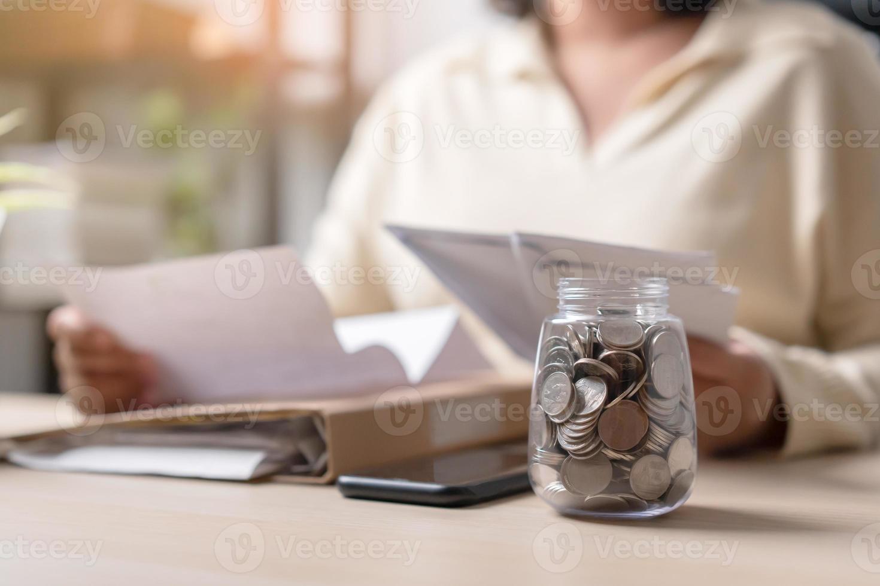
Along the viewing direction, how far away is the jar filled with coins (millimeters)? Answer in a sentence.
It's about 636 mm away.
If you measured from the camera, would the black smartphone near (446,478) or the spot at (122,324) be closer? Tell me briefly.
Going with the black smartphone near (446,478).
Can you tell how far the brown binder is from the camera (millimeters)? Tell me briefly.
Roughly 738 mm.
